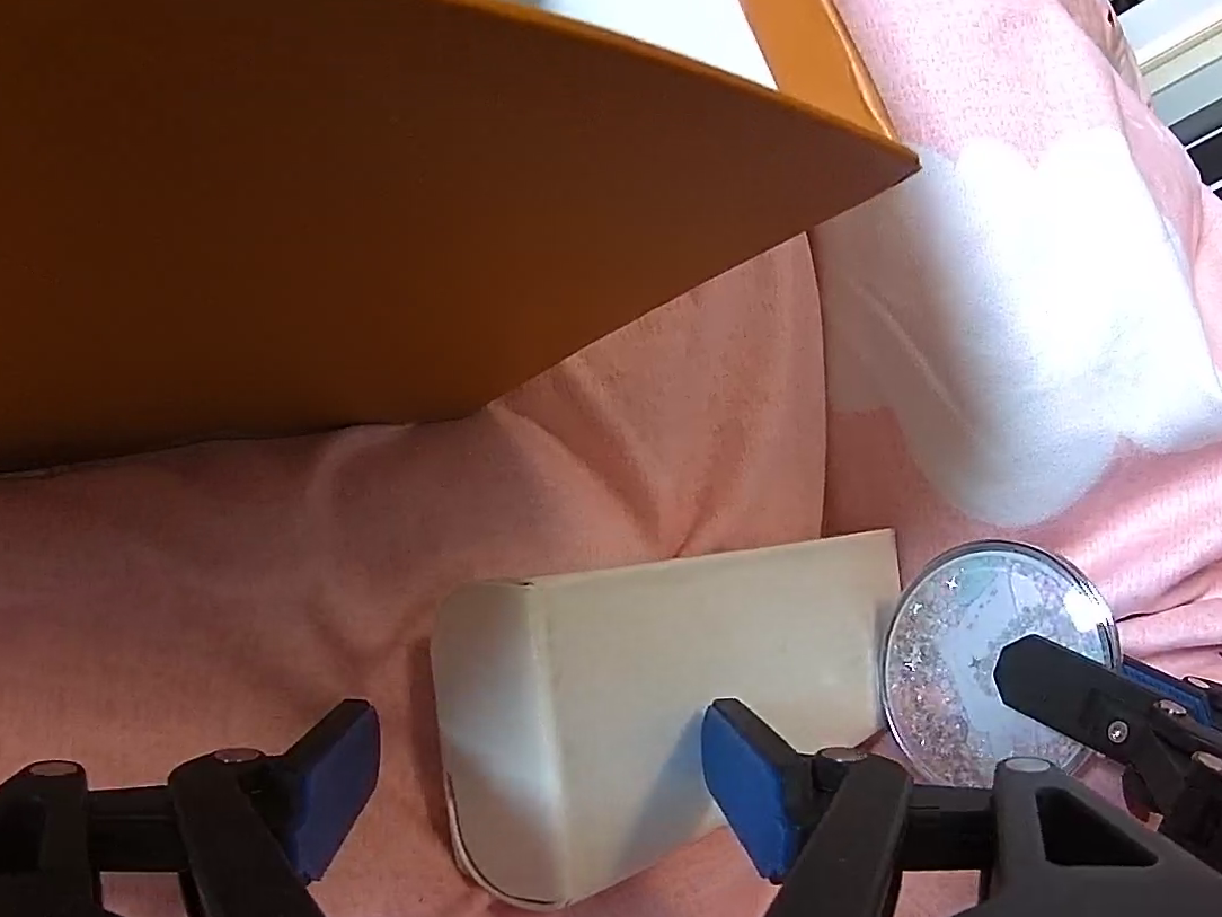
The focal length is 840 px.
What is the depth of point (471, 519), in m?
0.17
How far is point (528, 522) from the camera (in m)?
0.18
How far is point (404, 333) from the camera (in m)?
0.12
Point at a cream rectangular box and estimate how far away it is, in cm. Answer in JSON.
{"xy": [577, 689], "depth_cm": 14.0}
